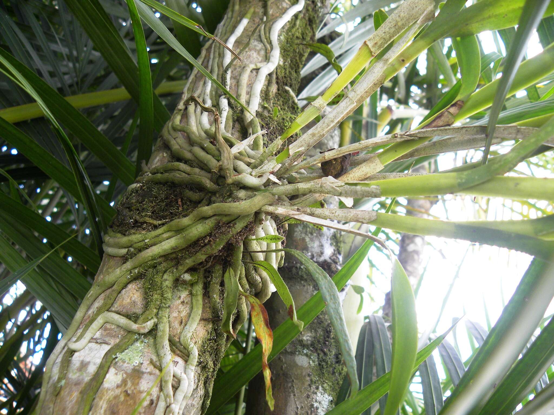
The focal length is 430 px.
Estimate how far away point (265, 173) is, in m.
0.370
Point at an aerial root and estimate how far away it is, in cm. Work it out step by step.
Position in the image: (112, 320)
Opposite edges: (67, 342), (155, 318)
Size in the image = √((155 - 67)² + (342 - 318)²) = 91 px
Real size ≈ 7.1 cm
Depth = focal length × real size / size in the image = 430 × 7.1 / 91 = 33.5 cm
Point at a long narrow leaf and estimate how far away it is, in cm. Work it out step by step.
Position in the image: (281, 288)
Opposite edges: (259, 238), (301, 330)
Size in the image = √((301 - 259)² + (330 - 238)²) = 101 px
Real size ≈ 8.9 cm
Depth = focal length × real size / size in the image = 430 × 8.9 / 101 = 37.9 cm
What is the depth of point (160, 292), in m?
0.358
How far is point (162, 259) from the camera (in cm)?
36.9
